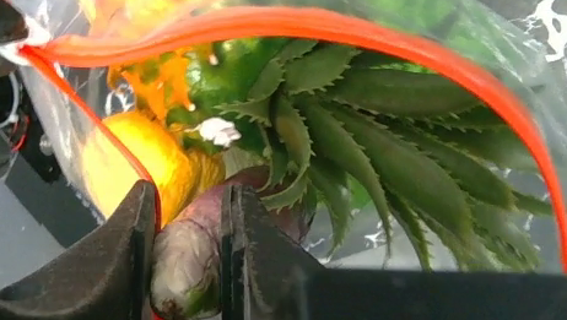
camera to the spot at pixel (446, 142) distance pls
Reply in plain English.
The picture puts the spot at pixel (446, 142) at a depth of 181 mm.

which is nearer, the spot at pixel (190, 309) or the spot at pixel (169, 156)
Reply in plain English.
For the spot at pixel (190, 309) versus the spot at pixel (169, 156), closer to the camera is the spot at pixel (190, 309).

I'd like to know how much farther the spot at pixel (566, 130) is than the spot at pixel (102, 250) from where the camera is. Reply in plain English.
The spot at pixel (566, 130) is farther from the camera than the spot at pixel (102, 250) by 220 mm.

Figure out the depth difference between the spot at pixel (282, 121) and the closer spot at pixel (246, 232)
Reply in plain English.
The depth gap between the spot at pixel (246, 232) and the farther spot at pixel (282, 121) is 65 mm.

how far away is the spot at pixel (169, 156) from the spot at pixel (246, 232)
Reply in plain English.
The Euclidean distance from the spot at pixel (246, 232) to the spot at pixel (169, 156) measures 94 mm.

